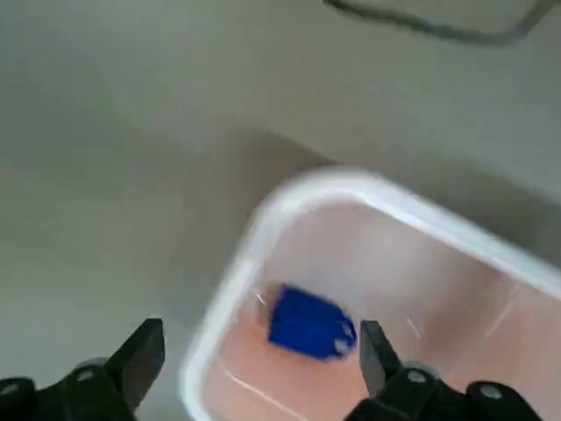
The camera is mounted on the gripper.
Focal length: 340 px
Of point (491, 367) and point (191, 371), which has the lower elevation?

point (491, 367)

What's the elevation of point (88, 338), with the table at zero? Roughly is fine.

0.00 m

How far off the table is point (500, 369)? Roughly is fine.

0.03 m

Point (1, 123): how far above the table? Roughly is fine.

0.00 m

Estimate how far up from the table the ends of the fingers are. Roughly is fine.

0.21 m

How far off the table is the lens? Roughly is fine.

0.34 m

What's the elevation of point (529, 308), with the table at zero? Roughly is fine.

0.02 m

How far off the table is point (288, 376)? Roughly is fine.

0.02 m

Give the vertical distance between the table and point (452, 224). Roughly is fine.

0.13 m

